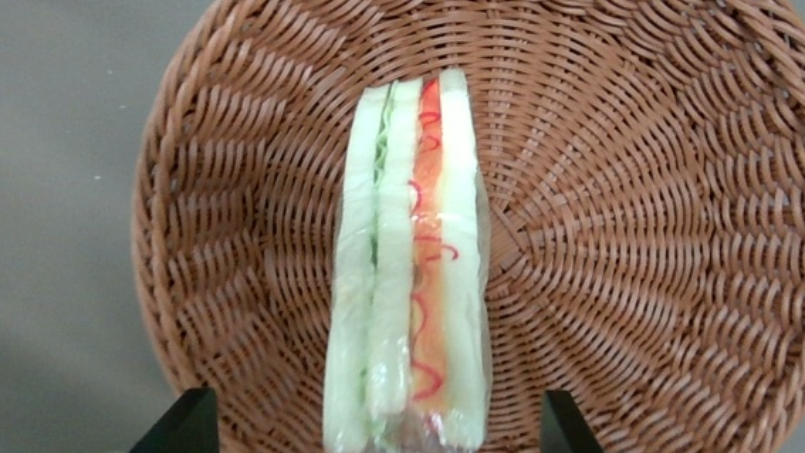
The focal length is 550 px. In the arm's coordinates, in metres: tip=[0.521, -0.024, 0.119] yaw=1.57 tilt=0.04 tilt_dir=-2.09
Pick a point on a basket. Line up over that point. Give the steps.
Basket: at (646, 229)
Spot straight below the gripper: (383, 398)
Offset right in the picture ~ 0.114 m
Offset up in the picture ~ 0.033 m
Picture right, in the arm's axes = (cos(yaw), sin(yaw)) = (cos(1.57), sin(1.57)) = (0.001, 1.000)
Picture up, in the arm's axes = (-sin(yaw), cos(yaw)) = (-1.000, 0.001)
Move = offset right * picture right + offset up * picture up = 0.114 * (0.001, 1.000) + 0.033 * (-1.000, 0.001) = (-0.033, 0.114) m
New position = tip + move = (0.521, -0.024) + (-0.033, 0.114) = (0.488, 0.090) m
Length of the move = sqrt((-0.033)**2 + 0.114**2) = 0.119 m
Lined up already (within 0.02 m)? 0.119 >= 0.02, so no
